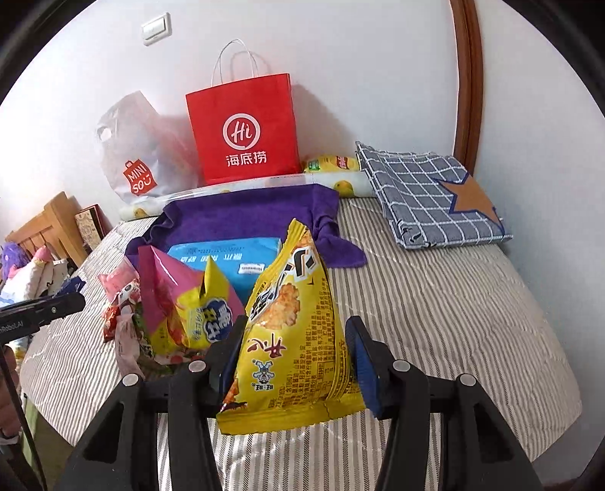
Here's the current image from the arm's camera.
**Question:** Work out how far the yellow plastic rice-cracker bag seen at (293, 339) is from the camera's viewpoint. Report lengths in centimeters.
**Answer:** 8.0 cm.

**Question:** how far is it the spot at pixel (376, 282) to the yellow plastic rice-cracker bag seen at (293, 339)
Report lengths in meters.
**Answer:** 0.228 m.

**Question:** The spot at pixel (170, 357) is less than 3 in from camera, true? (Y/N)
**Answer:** N.

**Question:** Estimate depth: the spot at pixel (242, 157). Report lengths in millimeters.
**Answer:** 490 mm.

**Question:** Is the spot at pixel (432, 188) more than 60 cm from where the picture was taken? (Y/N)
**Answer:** N.

